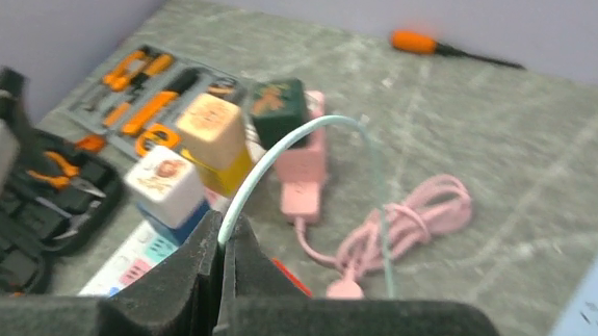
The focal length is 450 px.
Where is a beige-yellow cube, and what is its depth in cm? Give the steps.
Position in the image: (208, 124)
Opposite edges: (187, 109), (242, 152)
Size in pixels = √((242 - 187)² + (152 - 109)²) = 70 px
Actual size ≈ 7.8 cm
Distance = focal length · actual size / size in pixels = 450 · 7.8 / 70 = 50.1 cm
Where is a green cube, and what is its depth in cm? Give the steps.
Position in the image: (279, 106)
Opposite edges: (252, 118), (307, 106)
Size in pixels = √((307 - 252)² + (118 - 106)²) = 56 px
Actual size ≈ 5.9 cm
Distance = focal length · actual size / size in pixels = 450 · 5.9 / 56 = 47.4 cm
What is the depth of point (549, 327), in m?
0.427
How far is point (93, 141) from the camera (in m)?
0.709
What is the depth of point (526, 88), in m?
0.600
